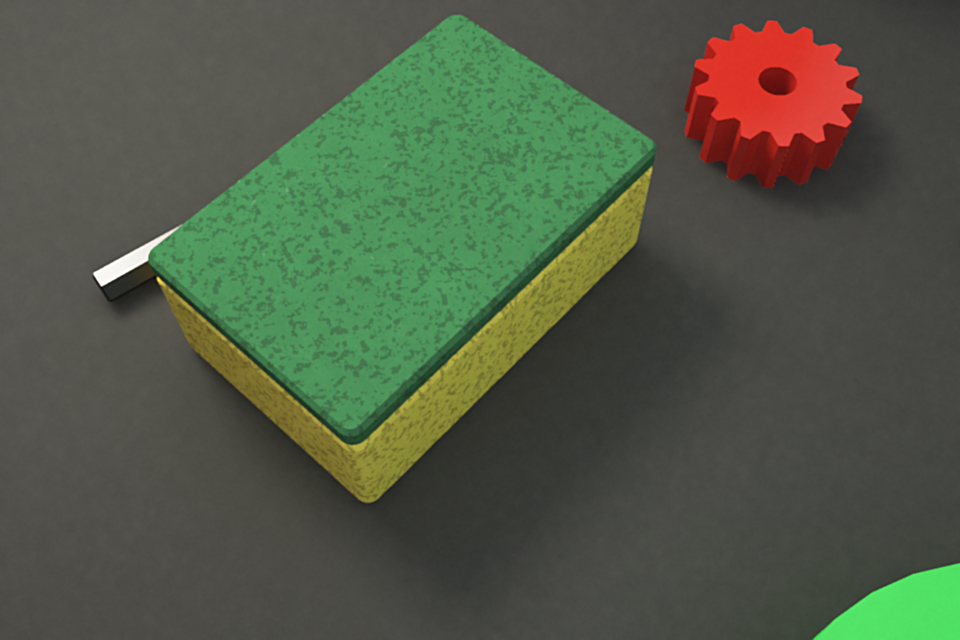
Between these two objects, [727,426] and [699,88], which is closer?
[727,426]

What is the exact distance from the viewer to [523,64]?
0.237 meters

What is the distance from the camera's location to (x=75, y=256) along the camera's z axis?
25.6cm

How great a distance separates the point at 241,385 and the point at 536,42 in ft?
0.420

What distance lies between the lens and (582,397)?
0.776 feet

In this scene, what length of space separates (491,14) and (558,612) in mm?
167

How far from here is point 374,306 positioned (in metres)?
0.206

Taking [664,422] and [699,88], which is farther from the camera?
[699,88]

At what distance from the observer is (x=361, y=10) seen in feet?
0.975

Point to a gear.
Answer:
(764, 119)

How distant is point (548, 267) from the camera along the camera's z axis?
21.9 cm

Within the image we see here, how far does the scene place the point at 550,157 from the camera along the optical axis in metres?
0.224

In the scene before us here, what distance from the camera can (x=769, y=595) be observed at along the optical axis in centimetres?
21.4

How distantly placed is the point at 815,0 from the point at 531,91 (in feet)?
0.371

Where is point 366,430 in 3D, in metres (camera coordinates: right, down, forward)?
(-0.021, 0.020, 0.194)

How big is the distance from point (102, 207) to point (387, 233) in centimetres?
9.0

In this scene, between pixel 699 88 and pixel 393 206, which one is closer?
pixel 393 206

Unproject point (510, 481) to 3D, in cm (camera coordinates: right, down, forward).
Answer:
(0.7, 3.4, 22.7)
